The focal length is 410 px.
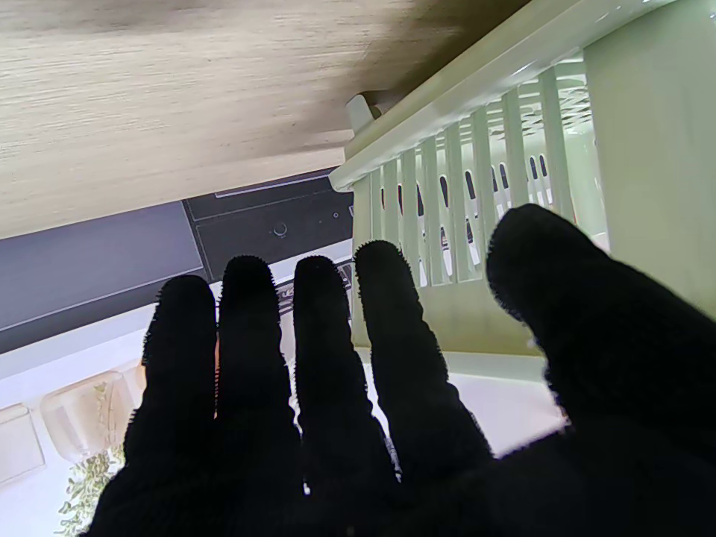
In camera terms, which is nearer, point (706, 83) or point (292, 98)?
point (706, 83)

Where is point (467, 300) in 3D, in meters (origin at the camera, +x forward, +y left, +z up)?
(0.209, -0.054, -0.016)

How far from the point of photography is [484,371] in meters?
0.193

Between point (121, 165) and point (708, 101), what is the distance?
33.7 centimetres

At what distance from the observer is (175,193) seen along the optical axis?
16.20 inches

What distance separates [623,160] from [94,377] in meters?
0.485

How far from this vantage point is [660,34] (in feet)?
0.526

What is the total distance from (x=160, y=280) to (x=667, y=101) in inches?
18.60

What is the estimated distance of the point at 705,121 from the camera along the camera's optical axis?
0.500 feet

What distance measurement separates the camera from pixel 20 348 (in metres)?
0.395

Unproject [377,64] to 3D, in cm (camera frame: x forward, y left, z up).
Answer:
(27.9, -1.3, 14.0)

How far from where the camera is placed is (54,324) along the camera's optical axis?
0.416m

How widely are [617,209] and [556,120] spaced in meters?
0.051

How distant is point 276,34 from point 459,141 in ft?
0.368

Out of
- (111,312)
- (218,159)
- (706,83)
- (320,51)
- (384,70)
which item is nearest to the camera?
(706,83)

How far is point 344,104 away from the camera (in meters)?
0.329

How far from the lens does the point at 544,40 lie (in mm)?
178

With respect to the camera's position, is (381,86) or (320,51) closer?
(320,51)

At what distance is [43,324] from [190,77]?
35.9 cm

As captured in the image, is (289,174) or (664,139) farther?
(289,174)

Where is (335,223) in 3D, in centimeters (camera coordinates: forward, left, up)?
(62.2, 3.6, 6.9)

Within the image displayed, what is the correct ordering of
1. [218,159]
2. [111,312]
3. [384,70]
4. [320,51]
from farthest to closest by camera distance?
1. [111,312]
2. [218,159]
3. [384,70]
4. [320,51]

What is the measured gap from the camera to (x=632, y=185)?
0.543ft
